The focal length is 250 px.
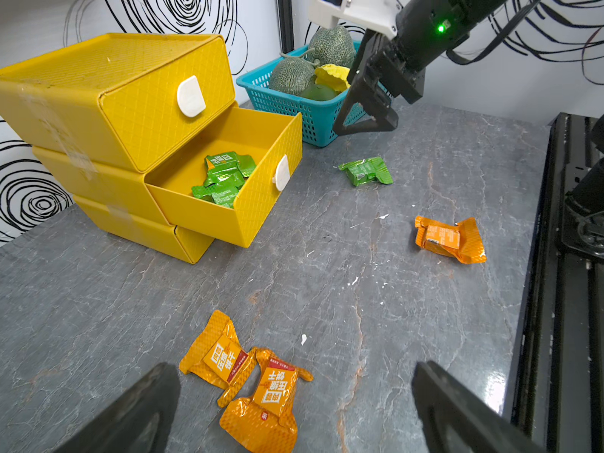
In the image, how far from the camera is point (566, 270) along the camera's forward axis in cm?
32.7

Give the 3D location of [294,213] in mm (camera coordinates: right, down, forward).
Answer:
(-14, -19, 425)

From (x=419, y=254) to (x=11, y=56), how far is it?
685 millimetres

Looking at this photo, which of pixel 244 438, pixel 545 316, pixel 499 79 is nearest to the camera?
pixel 244 438

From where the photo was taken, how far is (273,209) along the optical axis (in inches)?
17.14

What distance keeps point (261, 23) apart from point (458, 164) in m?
0.661

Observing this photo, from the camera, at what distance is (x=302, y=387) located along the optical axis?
26.0cm

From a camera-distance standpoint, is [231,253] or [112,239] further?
[112,239]

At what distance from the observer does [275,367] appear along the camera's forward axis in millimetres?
255

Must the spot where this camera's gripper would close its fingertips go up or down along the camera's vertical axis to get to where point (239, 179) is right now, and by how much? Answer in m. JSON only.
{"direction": "up", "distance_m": 0.111}

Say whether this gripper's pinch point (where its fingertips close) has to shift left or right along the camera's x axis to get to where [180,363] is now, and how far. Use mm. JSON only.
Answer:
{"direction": "left", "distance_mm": 135}

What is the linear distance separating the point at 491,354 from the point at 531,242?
0.602ft

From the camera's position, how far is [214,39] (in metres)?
0.312

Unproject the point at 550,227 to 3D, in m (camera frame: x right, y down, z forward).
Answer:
(0.353, 0.001, 0.371)

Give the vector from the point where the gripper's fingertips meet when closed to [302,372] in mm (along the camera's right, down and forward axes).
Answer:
(3, 90, 166)

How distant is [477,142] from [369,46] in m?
0.373

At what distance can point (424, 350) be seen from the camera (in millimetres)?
277

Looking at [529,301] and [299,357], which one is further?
[529,301]

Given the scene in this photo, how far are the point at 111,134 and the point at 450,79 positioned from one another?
73.5 cm

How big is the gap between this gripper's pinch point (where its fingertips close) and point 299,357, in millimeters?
202

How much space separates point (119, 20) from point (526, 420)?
0.817 metres

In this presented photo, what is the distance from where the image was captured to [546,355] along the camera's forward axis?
267 mm

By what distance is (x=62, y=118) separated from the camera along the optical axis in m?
0.238

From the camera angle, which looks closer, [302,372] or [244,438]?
[244,438]

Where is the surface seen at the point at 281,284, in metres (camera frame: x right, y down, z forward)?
(-0.029, 0.074, 0.339)

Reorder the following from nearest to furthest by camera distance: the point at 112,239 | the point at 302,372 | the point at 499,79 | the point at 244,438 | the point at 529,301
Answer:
1. the point at 244,438
2. the point at 302,372
3. the point at 529,301
4. the point at 112,239
5. the point at 499,79

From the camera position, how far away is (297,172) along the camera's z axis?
502 millimetres
